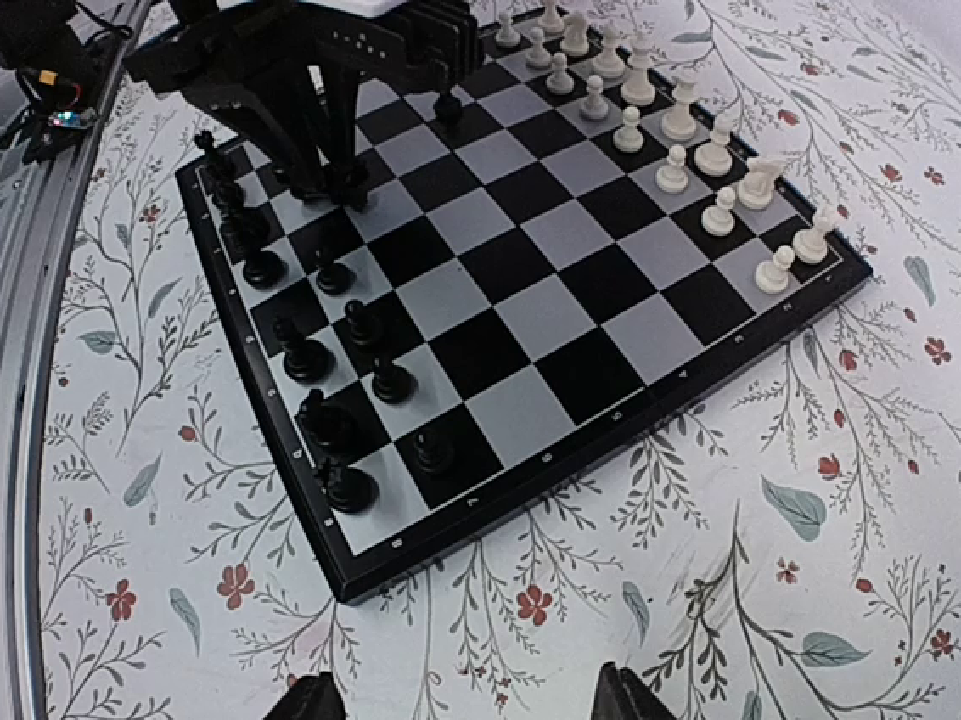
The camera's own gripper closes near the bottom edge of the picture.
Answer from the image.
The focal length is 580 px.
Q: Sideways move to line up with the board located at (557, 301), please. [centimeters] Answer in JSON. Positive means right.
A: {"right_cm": 4.2}
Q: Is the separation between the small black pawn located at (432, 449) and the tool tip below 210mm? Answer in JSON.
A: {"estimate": true}
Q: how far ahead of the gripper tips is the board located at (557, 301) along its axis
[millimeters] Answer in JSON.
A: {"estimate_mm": 171}
